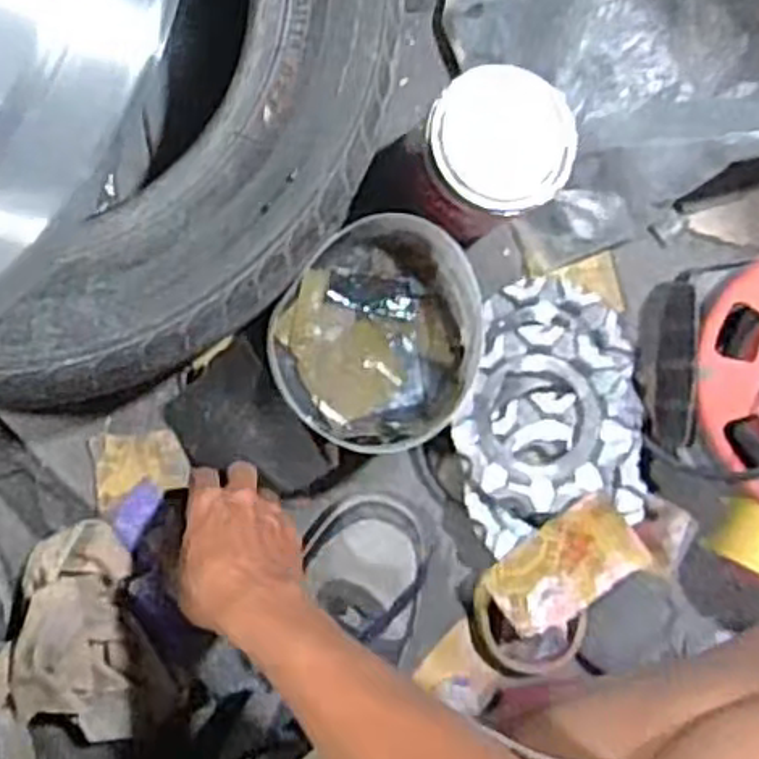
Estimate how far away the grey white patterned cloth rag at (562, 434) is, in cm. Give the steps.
Edge pixels: (513, 282), (513, 548)
Real span ≈ 20.6 cm
Span in the image = 548 - 282 = 266 px
Focal length ≈ 930 px
Distance from the camera = focal length · real span / span in the image = 930 · 20.6 / 266 = 72.0 cm
